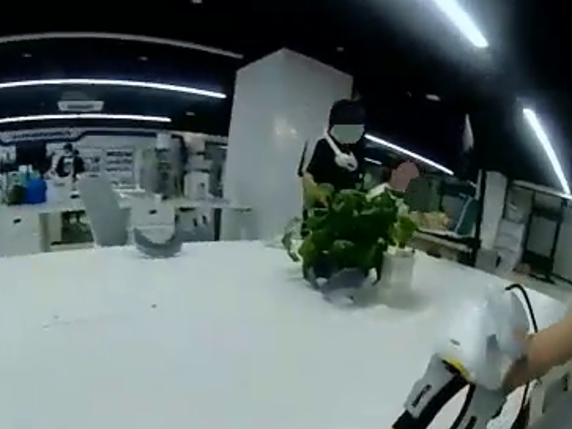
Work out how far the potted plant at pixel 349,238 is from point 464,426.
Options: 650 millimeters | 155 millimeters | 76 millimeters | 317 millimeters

650 millimeters

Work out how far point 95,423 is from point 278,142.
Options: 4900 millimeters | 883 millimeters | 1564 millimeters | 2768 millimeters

2768 millimeters

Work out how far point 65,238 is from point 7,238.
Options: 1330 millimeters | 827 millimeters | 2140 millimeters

827 millimeters

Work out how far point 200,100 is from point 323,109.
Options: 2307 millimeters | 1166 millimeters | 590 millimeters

2307 millimeters

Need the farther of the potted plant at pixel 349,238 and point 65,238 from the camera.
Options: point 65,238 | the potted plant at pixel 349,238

point 65,238

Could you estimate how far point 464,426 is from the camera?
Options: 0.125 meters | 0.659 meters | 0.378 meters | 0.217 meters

0.217 meters

